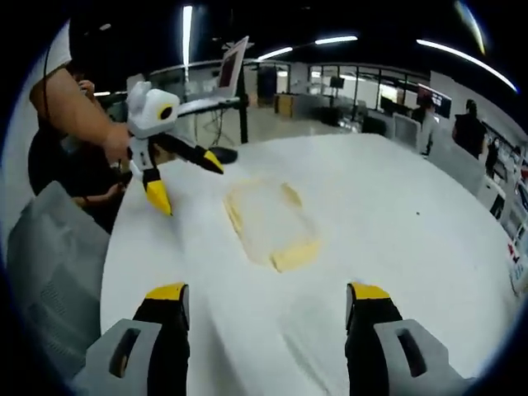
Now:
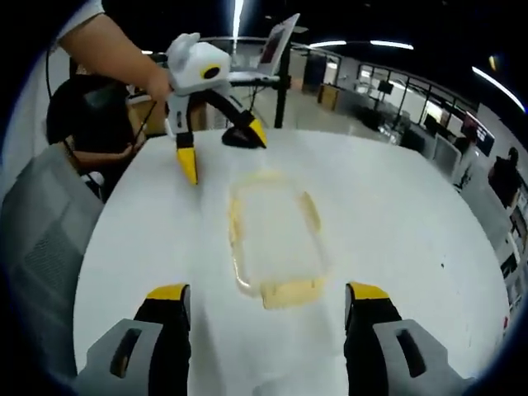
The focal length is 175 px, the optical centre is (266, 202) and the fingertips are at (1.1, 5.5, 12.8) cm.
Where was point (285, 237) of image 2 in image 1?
[278, 220]
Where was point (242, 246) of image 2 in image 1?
[246, 232]
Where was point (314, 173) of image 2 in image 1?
[288, 172]
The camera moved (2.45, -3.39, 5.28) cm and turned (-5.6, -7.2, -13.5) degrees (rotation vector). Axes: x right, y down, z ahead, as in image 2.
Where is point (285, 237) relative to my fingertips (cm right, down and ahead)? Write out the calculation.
Same point in image 1: (278, 220)
Lens distortion: small
Without the rotation = (278, 220) rotated by (5.6, 7.2, 13.5) degrees = (297, 208)
Disparity in y = 208 - 237 = -29 px
Pixels from centre = 208 - 202 = 6 px
Depth = (focal length * move down - pixels from centre * move ahead) / disparity = (175 * (-3.39) - 6 * 5.28) / (-29) = (-593.25 - 31.68) / (-29) = -624.93 / (-29) = 21.5 cm
Right of the camera = (x - centre x) * depth / focal length = (285 - 266) * 21.5 / 175 = 2.3 cm
Down from the camera = (y - centre y) * depth / focal length = (237 - 202) * 21.5 / 175 = 4.3 cm
From the fingertips = (right, down, depth) - fingertips = (2.3, 4.3, 21.5) - (1.1, 5.5, 12.8) = (1.2, -1.2, 8.7) cm
Would closing now pinch that exact spot? no
